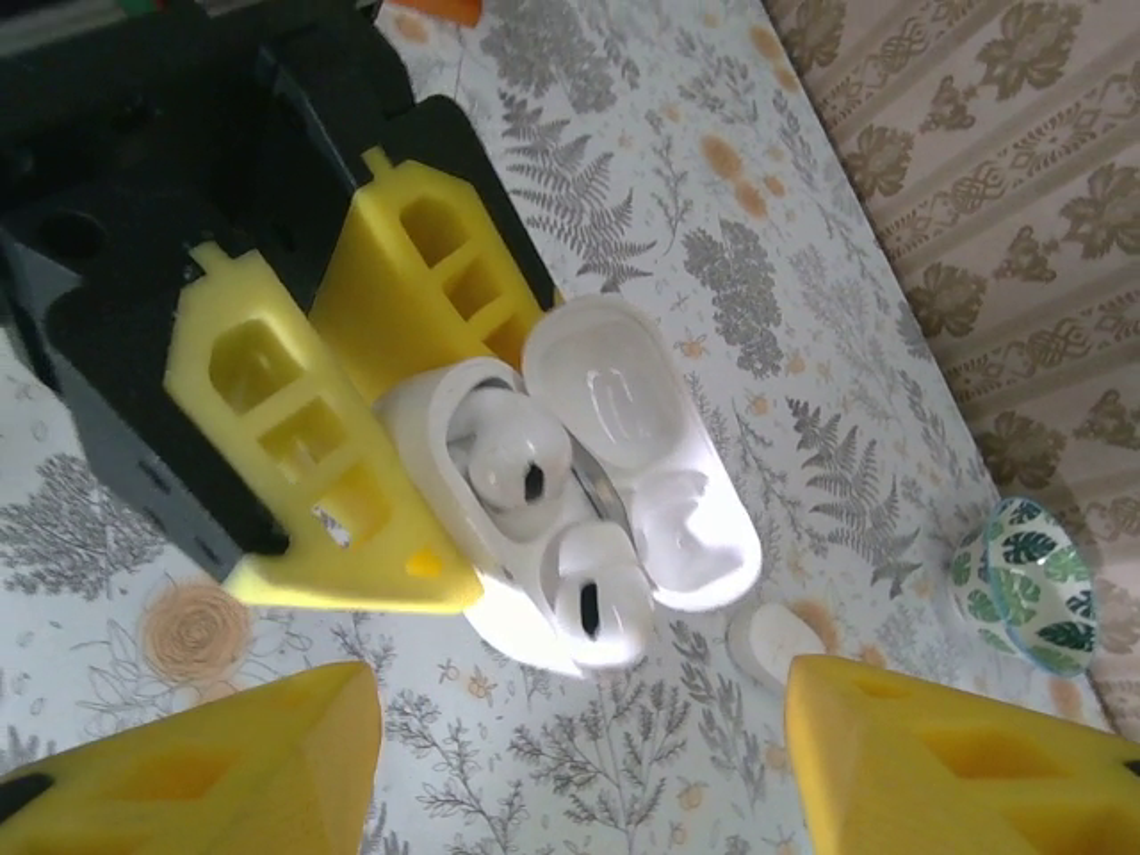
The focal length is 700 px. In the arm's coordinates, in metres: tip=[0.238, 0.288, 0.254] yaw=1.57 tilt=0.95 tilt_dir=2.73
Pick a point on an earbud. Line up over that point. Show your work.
Earbud: at (521, 453)
Where the gripper would land: (298, 714)
Offset right in the image: about -0.012 m (measured parallel to the ground, though from here the point appears right of the landing spot)
Offset up in the image: about 0.031 m
Image right, in the arm's axes = (cos(yaw), sin(yaw)) = (cos(1.57), sin(1.57)) = (0.001, 1.000)
Image up, in the arm's axes = (-sin(yaw), cos(yaw)) = (-1.000, 0.001)
Move = offset right * image right + offset up * image up = -0.012 * (0.001, 1.000) + 0.031 * (-1.000, 0.001) = (-0.031, -0.012) m
New position = tip + move = (0.238, 0.288) + (-0.031, -0.012) = (0.207, 0.276) m
Length of the move = sqrt((-0.031)^2 + (-0.012)^2) = 0.033 m
Already lined up (within 0.02 m)? 0.033 >= 0.02, so no
